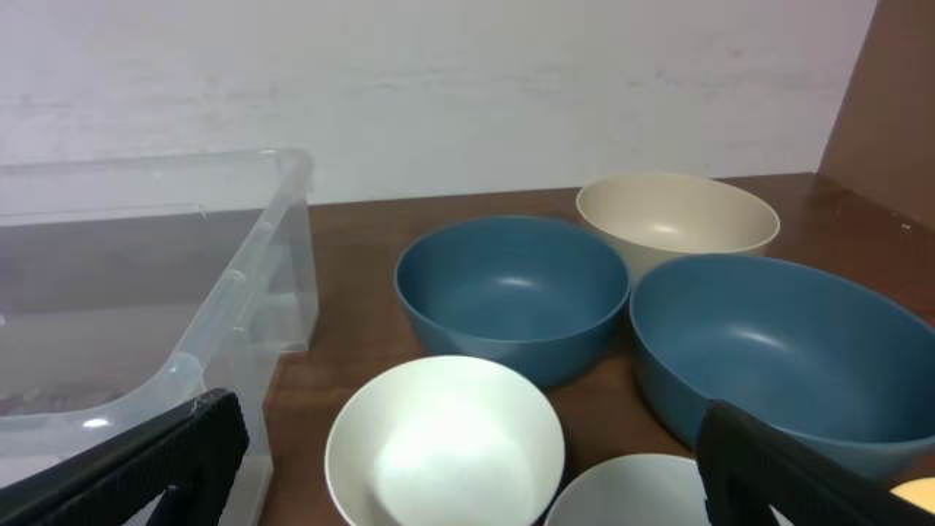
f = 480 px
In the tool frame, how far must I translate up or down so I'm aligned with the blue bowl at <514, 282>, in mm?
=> Down: 119 mm
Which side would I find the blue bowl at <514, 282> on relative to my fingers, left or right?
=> Right
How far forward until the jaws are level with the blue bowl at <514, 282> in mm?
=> 299 mm
